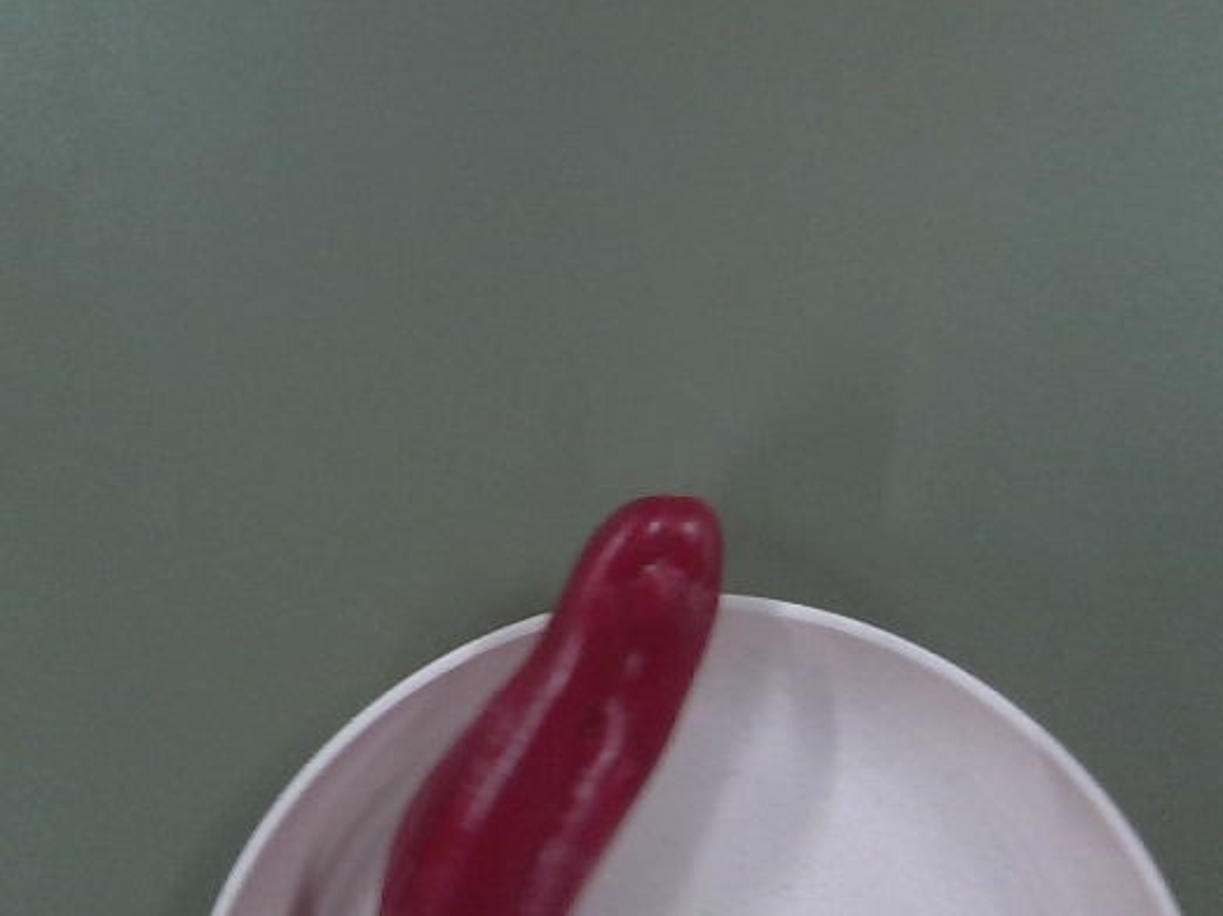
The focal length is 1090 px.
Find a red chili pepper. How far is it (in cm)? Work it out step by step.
Location: (507, 830)
Endpoints: (464, 732), (626, 811)
Size in the image = sqrt((626 - 464)**2 + (811 - 732)**2) = 180 px
Actual size ~ 3.3 cm
Depth = focal length * actual size / size in the image = 1090 * 3.3 / 180 = 20.0 cm
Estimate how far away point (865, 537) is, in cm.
23.6
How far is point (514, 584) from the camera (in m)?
0.242
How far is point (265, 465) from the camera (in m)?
0.250
